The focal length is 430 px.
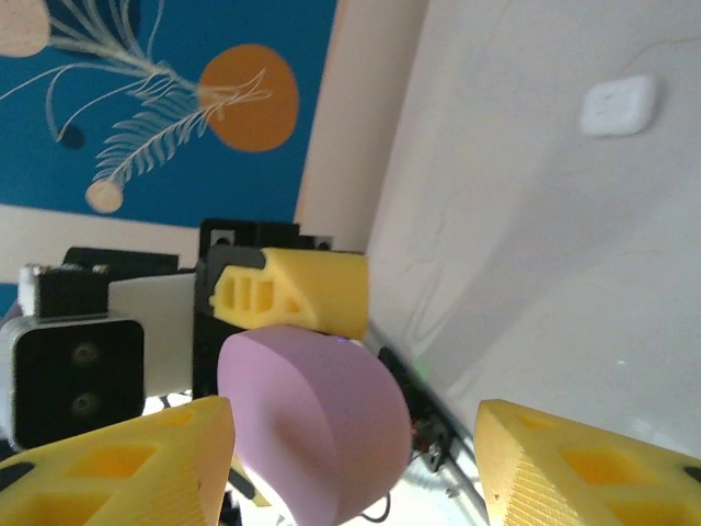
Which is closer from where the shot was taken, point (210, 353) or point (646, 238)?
point (210, 353)

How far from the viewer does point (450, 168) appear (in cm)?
57.4

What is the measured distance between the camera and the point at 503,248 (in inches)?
18.54

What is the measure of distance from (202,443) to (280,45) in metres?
0.708

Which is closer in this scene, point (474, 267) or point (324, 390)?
point (324, 390)

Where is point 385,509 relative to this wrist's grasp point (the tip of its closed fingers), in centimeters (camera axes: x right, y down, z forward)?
(5.5, 33.7, 54.4)

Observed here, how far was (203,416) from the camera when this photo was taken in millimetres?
79

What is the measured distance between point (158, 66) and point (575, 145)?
57.2 centimetres

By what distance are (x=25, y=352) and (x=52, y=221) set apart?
24.89 inches

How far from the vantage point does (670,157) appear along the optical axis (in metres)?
0.320

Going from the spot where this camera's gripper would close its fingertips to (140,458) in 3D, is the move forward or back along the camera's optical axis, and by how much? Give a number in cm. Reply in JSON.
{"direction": "back", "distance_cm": 2.3}

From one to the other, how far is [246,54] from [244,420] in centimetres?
67.1

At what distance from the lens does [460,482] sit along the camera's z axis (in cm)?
49.4

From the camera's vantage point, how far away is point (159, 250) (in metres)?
0.720

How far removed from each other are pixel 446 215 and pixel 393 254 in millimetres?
142

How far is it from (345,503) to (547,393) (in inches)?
14.66

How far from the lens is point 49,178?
633mm

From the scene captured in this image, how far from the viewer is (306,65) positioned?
27.35 inches

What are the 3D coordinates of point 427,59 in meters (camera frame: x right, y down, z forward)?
(0.124, -0.310, 0.657)

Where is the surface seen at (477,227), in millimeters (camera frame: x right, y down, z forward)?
(156, -41, 515)

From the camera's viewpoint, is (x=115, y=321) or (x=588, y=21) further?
(x=588, y=21)

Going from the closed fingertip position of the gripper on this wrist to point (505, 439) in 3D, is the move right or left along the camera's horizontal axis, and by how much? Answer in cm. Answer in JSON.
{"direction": "right", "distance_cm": 2.7}

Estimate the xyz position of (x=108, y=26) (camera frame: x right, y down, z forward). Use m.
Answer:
(-0.332, -0.327, 0.592)

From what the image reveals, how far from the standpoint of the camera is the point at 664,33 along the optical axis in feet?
1.096

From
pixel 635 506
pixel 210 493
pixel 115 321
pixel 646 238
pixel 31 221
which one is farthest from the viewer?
pixel 31 221

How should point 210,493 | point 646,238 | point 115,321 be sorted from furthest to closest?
1. point 646,238
2. point 115,321
3. point 210,493

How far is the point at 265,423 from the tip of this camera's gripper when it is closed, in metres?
0.023
